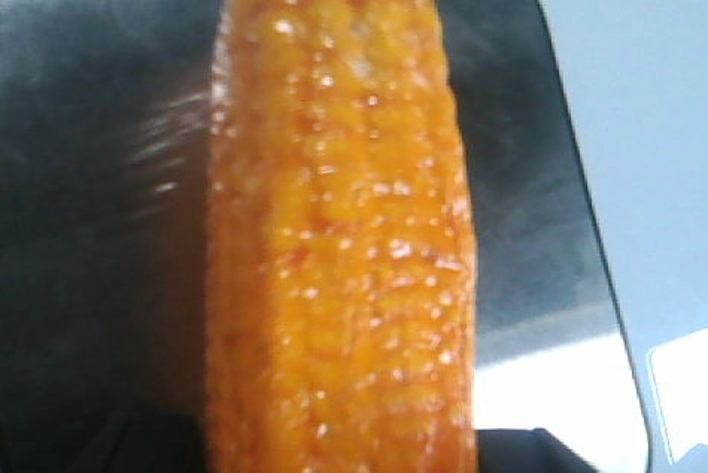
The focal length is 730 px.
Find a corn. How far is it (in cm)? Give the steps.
Location: (340, 263)
Edge pixels: (207, 334), (473, 334)
Size in pixels = 473 - 207 = 266 px
Actual size ≈ 3.8 cm
Depth = focal length * actual size / size in pixels = 730 * 3.8 / 266 = 10.4 cm
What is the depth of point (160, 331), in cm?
13.3
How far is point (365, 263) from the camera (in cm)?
9.9
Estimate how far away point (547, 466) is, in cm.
10.0
